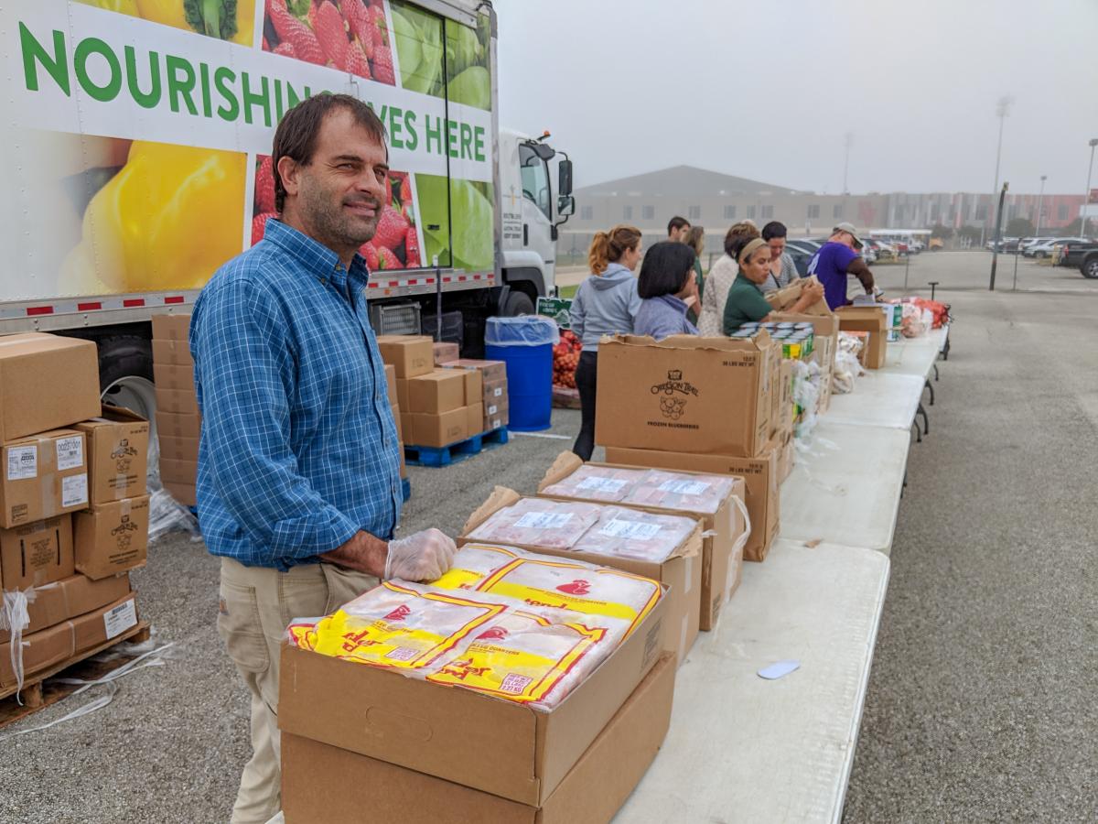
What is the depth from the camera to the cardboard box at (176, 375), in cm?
472.3
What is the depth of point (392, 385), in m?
5.61
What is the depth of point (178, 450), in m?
4.89
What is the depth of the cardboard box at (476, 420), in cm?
668.8
